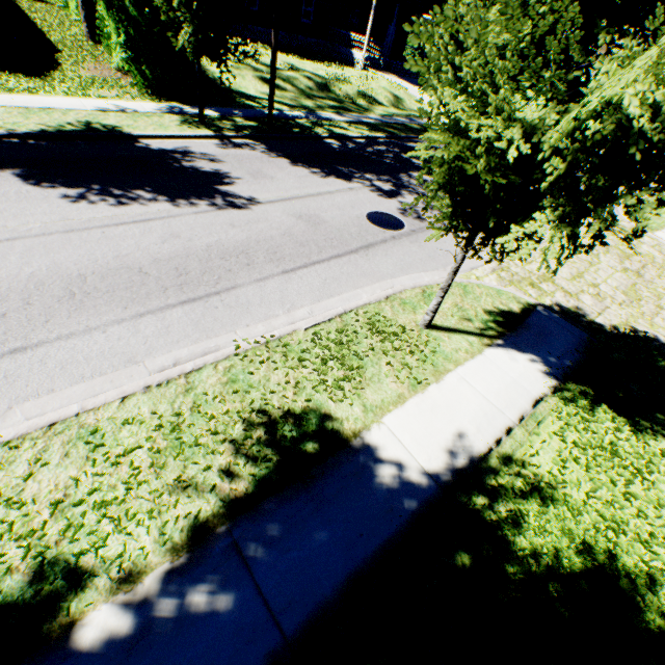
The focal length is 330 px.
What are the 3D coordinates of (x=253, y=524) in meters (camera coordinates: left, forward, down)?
(0.80, 3.35, 1.93)

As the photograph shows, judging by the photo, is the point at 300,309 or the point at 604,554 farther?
the point at 300,309

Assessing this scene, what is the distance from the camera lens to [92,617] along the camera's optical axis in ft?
8.73

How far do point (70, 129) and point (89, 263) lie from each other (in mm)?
6349

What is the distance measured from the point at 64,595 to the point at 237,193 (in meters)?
8.26

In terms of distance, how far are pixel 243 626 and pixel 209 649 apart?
284 mm

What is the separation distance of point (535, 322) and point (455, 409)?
350cm

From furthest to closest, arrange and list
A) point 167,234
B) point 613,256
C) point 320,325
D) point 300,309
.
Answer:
point 613,256 > point 167,234 > point 300,309 > point 320,325

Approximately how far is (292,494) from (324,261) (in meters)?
4.90

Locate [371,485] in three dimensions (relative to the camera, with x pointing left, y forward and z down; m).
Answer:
(-0.45, 3.87, 1.78)

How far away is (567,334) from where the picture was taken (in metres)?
6.97

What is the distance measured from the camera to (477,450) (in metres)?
4.50

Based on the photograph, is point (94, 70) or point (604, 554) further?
point (94, 70)

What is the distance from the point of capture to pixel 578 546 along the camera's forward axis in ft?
12.3

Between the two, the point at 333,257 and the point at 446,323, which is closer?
the point at 446,323

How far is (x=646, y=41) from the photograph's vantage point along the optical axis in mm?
3307

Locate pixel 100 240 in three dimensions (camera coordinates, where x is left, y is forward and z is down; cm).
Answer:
(431, 616, -170)

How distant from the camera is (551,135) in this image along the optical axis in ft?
10.6

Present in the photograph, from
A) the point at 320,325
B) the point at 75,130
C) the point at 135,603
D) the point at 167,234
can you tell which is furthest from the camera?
the point at 75,130

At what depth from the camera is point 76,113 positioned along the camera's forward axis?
393 inches

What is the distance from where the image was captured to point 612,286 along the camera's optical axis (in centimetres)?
920

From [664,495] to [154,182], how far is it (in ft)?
36.9

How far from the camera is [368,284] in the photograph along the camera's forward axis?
6.96 m
